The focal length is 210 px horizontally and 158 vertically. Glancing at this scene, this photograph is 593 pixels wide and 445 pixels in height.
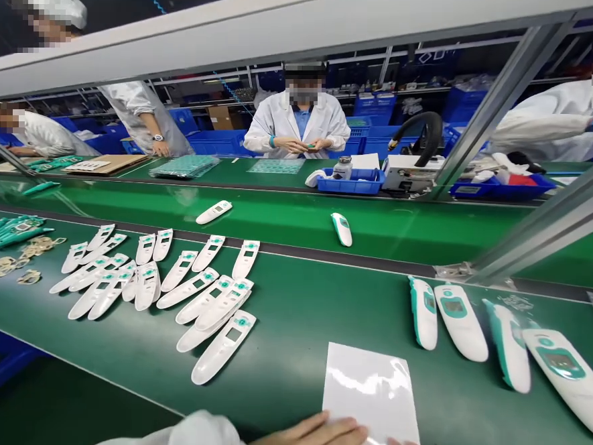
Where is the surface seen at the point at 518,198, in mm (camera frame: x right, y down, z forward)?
(640, -93, 704)

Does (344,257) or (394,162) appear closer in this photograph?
(344,257)

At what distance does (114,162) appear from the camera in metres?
1.12

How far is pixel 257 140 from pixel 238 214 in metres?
0.51

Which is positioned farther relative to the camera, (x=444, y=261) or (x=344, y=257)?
(x=444, y=261)

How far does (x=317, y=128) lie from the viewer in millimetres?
1094

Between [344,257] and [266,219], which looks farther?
[266,219]

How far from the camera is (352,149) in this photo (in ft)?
6.00

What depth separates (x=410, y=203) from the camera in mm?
756

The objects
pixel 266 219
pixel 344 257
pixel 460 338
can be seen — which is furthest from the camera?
pixel 266 219

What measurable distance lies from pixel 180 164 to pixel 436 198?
41.35 inches

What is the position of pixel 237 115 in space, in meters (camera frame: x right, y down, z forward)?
(-0.893, -2.129, 3.039)

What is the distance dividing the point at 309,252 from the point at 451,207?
1.808 ft

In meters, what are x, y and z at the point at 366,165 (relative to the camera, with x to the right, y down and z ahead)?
(0.267, -0.296, 0.856)

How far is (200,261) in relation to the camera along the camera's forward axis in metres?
0.49

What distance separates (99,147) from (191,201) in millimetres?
2814

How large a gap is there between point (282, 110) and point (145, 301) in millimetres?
1154

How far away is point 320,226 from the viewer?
2.865 feet

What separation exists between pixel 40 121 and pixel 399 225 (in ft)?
7.64

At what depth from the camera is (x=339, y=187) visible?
2.331ft

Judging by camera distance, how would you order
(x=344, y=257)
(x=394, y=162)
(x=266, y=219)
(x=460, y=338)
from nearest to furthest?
(x=460, y=338) → (x=344, y=257) → (x=394, y=162) → (x=266, y=219)

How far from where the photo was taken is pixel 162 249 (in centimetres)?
53.2

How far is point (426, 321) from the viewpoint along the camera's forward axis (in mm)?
368
